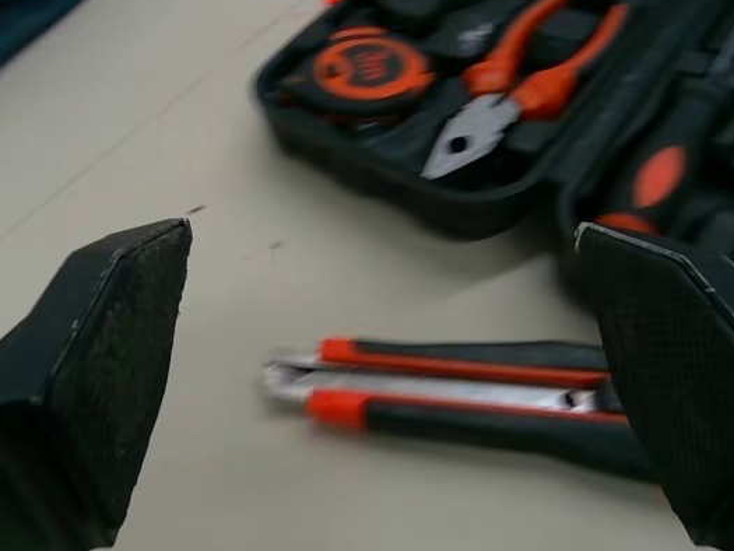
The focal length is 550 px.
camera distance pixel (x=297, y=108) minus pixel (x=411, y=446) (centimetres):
7.8
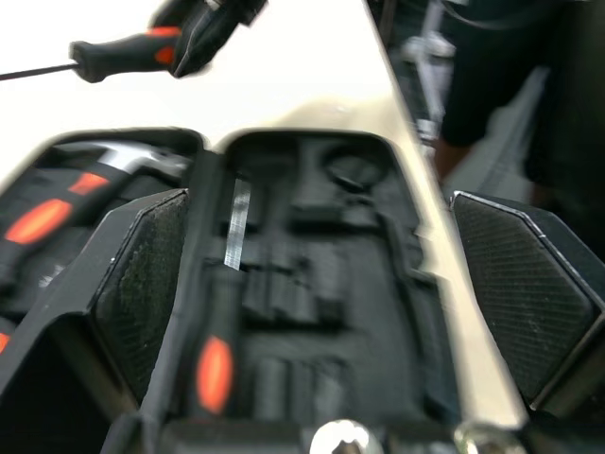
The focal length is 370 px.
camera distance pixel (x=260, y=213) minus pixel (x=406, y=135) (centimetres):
-11.0
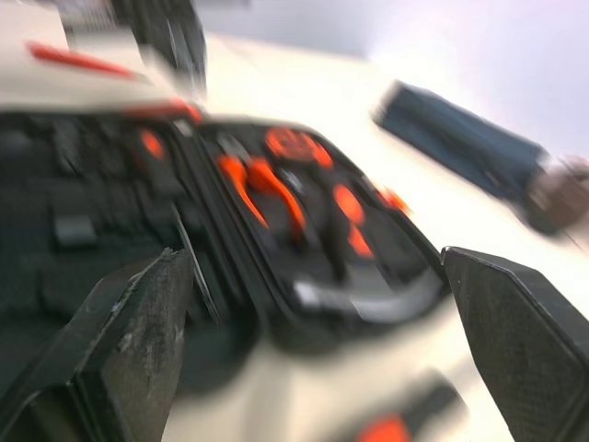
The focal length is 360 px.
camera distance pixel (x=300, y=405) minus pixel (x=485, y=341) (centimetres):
9.5
